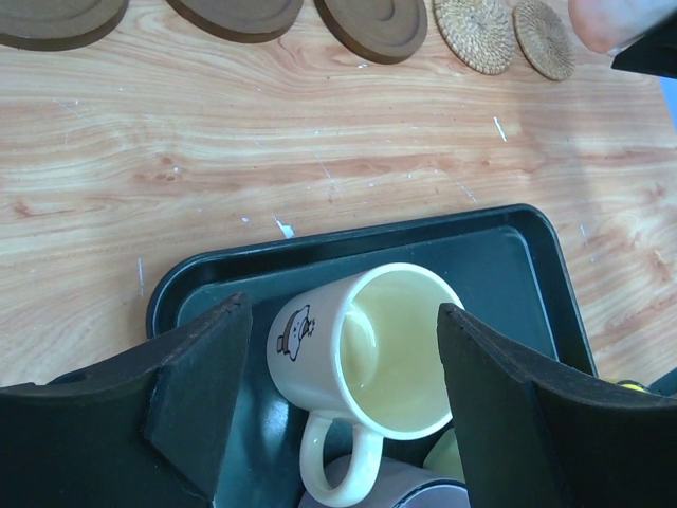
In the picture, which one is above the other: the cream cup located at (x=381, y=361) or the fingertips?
the fingertips
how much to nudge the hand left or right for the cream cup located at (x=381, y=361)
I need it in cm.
right: 2.4 centimeters
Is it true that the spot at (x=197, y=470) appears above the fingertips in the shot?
no
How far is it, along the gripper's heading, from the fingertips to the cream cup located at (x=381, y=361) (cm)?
4.0 centimeters
